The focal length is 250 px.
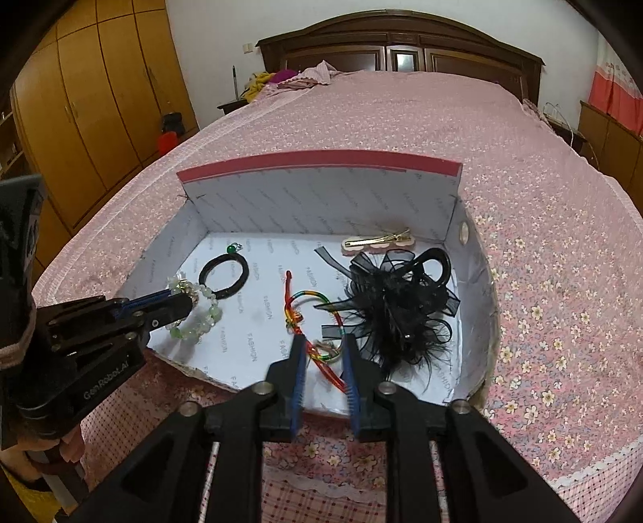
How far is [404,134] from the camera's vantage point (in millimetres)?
399

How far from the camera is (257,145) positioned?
474 mm

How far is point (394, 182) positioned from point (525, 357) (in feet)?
0.54

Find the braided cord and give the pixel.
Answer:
(312, 318)

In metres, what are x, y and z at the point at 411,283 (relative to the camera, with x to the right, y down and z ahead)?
(0.050, 0.002, 0.133)

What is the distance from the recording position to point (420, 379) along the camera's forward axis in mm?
134

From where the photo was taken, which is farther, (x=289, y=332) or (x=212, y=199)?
(x=212, y=199)

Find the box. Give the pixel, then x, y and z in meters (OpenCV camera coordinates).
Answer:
[318, 201], at (-0.003, -0.068, 0.211)

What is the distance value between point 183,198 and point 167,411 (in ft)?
1.12

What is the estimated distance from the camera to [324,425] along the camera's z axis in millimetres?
125

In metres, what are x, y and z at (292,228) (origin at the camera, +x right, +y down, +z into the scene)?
(-0.030, -0.051, 0.243)

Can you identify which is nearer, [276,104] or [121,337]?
[121,337]

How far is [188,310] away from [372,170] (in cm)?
17.4

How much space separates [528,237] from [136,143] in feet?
7.36

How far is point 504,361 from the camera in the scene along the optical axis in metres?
0.12

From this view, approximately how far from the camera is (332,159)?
17.4 centimetres

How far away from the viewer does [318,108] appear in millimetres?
678

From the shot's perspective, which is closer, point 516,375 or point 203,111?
point 516,375

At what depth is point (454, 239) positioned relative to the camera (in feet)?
0.59
